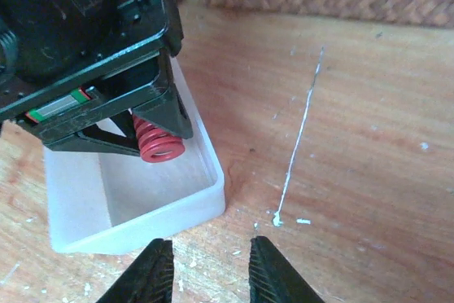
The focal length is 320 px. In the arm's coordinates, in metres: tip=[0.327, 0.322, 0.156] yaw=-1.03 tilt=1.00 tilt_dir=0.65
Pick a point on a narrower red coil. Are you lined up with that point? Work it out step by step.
Narrower red coil: at (159, 147)
Going straight down, the gripper lands at: (248, 292)
Gap right in the image: about -0.046 m
Gap up in the image: about 0.080 m
Image right, in the arm's axes = (cos(yaw), sin(yaw)) = (cos(-1.03), sin(-1.03)) = (0.515, -0.857)
Image up, in the arm's axes = (-sin(yaw), cos(yaw)) = (0.857, 0.515)
Move = gap right * image right + gap up * image up = -0.046 * (0.515, -0.857) + 0.080 * (0.857, 0.515) = (0.045, 0.081) m
New position = tip + move = (0.327, 0.322) + (0.045, 0.081) = (0.372, 0.403) m
Length of the move = sqrt(0.045^2 + 0.081^2) = 0.093 m
Lined up (within 0.02 m)? 0.093 >= 0.02, so no
